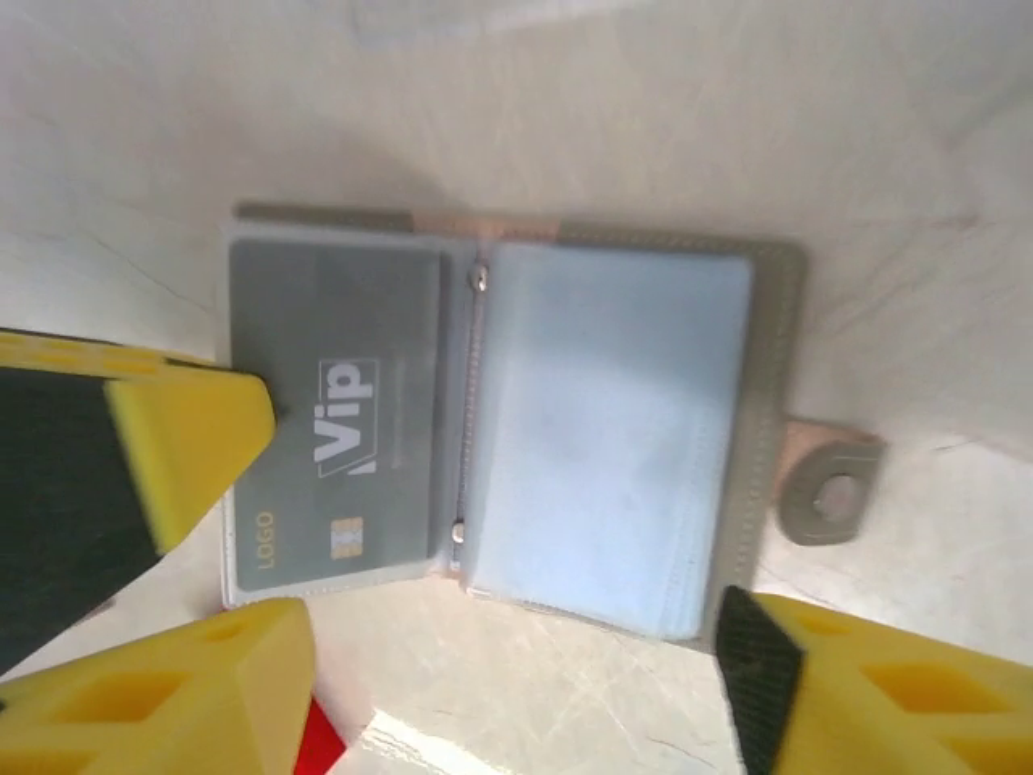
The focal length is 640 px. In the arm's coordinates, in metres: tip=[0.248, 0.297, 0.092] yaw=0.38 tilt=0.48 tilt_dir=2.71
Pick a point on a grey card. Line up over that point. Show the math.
Grey card: pixel (338, 435)
Spot straight below the gripper: (613, 498)
Offset right in the image ≈ -0.066 m
Offset up in the image ≈ 0.017 m
Image right, in the arm's axes = (cos(yaw), sin(yaw)) = (cos(0.38), sin(0.38)) = (0.929, 0.371)
Image up, in the arm's axes = (-sin(yaw), cos(yaw)) = (-0.371, 0.929)
Move = offset right × image right + offset up × image up = -0.066 × (0.929, 0.371) + 0.017 × (-0.371, 0.929) = (-0.068, -0.009) m
Goal = tip + move = (0.248, 0.297) + (-0.068, -0.009) = (0.180, 0.288) m
Distance to move = √((-0.068)² + (-0.009)²) = 0.069 m
Already lined up (within 0.02 m)? 0.069 ≥ 0.02, so no
